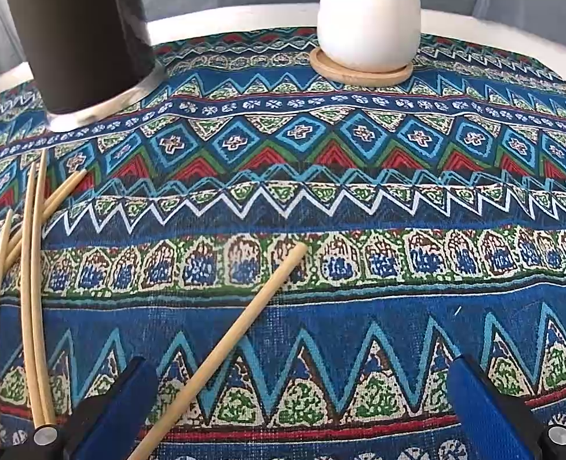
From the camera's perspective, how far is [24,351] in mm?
117

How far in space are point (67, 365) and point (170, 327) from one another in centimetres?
4.8

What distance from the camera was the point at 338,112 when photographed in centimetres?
21.5

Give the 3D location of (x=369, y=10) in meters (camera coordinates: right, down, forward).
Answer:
(0.055, -0.148, 0.202)

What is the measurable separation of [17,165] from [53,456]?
0.807ft

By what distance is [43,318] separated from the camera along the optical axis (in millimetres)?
130

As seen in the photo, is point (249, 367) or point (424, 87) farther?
point (424, 87)

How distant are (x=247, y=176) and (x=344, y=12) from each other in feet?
0.462

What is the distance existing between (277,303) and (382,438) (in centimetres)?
6.2

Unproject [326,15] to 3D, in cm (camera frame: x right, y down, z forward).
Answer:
(3.0, -15.7, 22.5)

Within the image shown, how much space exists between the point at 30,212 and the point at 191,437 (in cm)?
15.9

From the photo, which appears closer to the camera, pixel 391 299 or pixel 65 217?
pixel 391 299

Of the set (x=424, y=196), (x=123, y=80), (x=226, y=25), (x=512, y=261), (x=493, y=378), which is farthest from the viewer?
(x=226, y=25)

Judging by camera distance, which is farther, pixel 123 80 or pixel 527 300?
pixel 123 80

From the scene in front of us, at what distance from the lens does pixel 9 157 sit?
0.742 feet

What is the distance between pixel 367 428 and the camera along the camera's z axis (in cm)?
9.8

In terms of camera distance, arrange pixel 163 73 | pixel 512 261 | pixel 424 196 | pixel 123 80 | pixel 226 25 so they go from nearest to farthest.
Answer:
pixel 512 261 < pixel 424 196 < pixel 123 80 < pixel 163 73 < pixel 226 25

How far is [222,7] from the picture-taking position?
0.401 meters

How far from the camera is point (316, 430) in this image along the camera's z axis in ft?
0.326

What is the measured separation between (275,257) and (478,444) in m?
0.102

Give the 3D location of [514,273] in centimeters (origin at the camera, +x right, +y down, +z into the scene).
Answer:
(10.2, 1.7, 13.2)

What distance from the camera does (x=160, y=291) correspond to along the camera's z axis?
13.7 centimetres

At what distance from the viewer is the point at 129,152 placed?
201 mm
